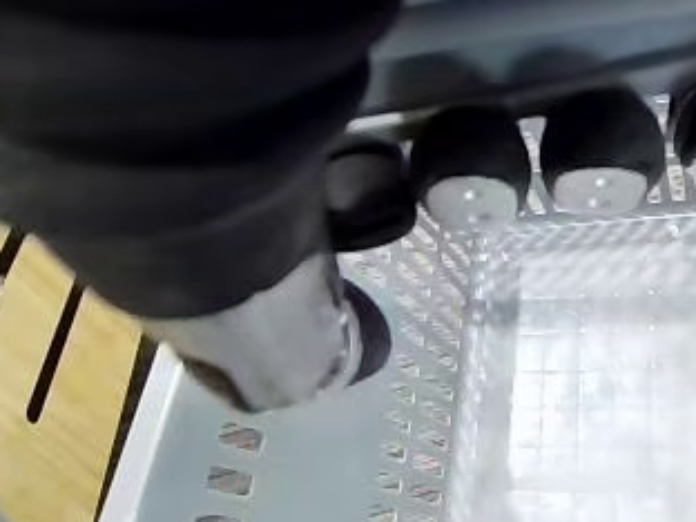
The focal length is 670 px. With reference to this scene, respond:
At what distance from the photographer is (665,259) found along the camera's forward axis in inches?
14.14

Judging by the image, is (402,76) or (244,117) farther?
(402,76)

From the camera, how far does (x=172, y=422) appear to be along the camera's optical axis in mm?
228

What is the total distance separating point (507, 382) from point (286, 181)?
0.334m

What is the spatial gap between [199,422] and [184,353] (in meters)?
0.153

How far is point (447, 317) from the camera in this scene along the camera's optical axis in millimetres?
369

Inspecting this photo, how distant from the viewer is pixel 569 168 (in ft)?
0.291

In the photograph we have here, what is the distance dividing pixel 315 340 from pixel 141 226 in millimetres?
32

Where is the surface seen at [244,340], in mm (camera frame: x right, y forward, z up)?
(-12, 87, -10)

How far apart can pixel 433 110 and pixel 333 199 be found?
0.068 feet

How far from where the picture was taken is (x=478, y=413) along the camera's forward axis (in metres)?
0.376

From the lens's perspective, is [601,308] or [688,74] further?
[601,308]

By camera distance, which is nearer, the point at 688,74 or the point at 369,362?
the point at 688,74

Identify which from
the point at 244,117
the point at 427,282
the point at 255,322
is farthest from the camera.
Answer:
the point at 427,282

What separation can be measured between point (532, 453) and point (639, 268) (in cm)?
12.0

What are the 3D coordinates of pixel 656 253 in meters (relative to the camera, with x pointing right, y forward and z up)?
(0.176, 0.363, 0.004)

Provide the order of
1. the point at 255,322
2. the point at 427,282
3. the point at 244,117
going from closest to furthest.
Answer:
the point at 244,117 → the point at 255,322 → the point at 427,282

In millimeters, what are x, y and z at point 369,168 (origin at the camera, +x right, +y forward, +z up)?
(3, 104, 14)

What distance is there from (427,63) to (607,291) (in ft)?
1.036

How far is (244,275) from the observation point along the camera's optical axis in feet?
0.254

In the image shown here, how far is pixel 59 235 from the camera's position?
0.071m

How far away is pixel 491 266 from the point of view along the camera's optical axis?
400 mm

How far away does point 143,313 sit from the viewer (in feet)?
0.272
